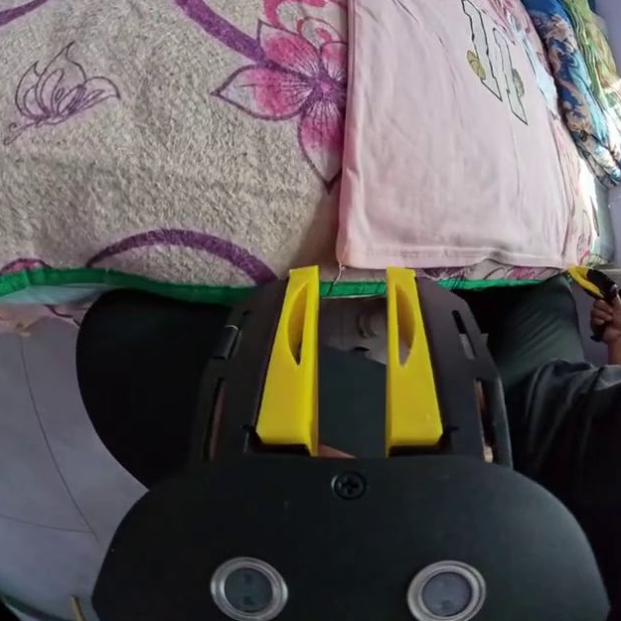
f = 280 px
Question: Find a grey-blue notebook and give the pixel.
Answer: Not in frame.

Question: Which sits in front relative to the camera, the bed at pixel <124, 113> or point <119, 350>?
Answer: bed at pixel <124, 113>

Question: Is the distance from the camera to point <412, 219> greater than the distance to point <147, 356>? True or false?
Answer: True.

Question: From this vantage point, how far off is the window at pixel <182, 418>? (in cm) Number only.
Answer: Not in view.

